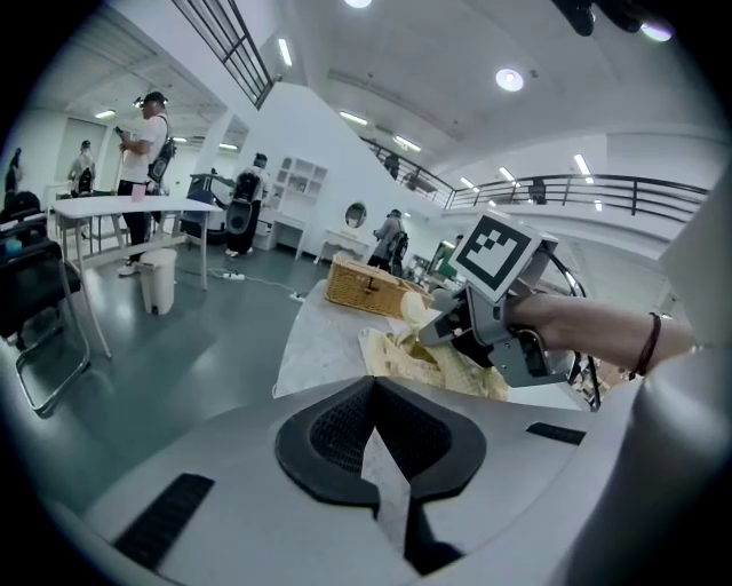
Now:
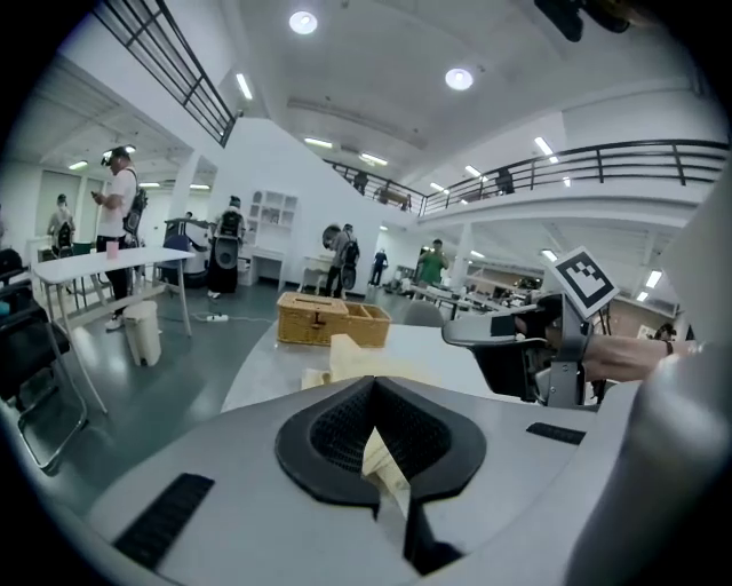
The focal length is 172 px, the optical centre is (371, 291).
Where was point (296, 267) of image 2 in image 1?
[316, 239]
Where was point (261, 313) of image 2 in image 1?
[276, 277]
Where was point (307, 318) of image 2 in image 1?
[360, 282]
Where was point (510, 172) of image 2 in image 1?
[545, 183]
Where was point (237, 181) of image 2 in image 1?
[268, 145]
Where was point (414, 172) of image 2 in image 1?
[446, 163]
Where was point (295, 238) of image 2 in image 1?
[319, 210]
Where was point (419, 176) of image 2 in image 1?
[450, 169]
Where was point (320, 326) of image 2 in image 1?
[372, 292]
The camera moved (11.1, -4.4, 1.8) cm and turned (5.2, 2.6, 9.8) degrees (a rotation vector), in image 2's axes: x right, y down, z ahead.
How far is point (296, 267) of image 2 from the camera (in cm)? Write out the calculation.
Match in image 1: (316, 239)
Lens distortion: small
With the camera's turn undone = (316, 239) rotated by (-5.2, -2.6, -9.8) degrees = (302, 265)
Parallax in x = 302 - 296 = 6 px, too small to triangulate
Depth by eye ≈ 351.8 cm
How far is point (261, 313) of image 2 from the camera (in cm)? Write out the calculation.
Match in image 1: (276, 277)
Lens distortion: too large to triangulate
Depth by eye ≈ 206.4 cm
